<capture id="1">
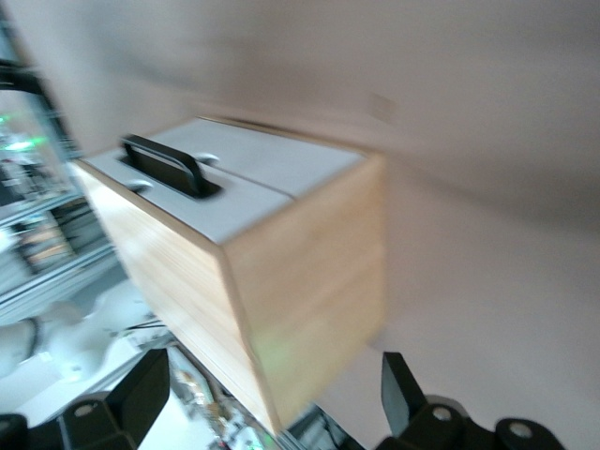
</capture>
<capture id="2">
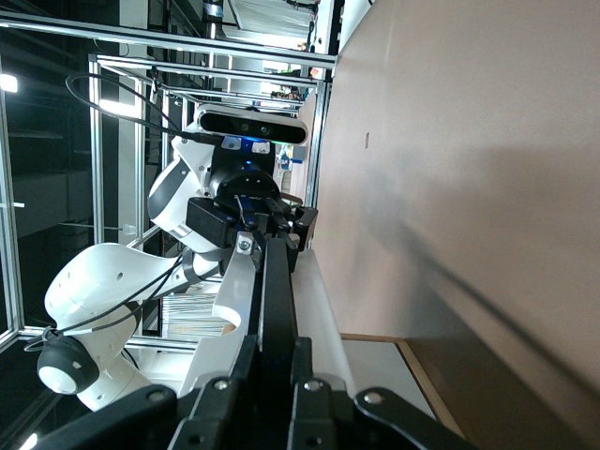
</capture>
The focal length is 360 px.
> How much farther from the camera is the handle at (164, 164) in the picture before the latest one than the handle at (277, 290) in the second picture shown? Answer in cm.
19.4 centimetres
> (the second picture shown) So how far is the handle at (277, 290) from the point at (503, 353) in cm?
~16.9 centimetres
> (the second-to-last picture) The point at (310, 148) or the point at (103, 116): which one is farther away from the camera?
The point at (103, 116)
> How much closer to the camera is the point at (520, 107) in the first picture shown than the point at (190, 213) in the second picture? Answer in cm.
6.0 centimetres
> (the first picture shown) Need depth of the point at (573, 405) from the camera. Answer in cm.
~33.8 centimetres
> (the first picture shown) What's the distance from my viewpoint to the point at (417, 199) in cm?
~35.4 centimetres
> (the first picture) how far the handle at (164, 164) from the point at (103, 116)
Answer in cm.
~76.5 centimetres
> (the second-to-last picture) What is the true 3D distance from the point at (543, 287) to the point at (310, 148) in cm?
~25.1 centimetres
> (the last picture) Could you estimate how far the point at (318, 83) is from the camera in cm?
~174.7 centimetres
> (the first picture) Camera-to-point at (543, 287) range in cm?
~30.2 centimetres
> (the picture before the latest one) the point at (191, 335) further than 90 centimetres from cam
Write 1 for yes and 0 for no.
0
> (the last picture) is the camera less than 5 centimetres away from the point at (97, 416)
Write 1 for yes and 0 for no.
0
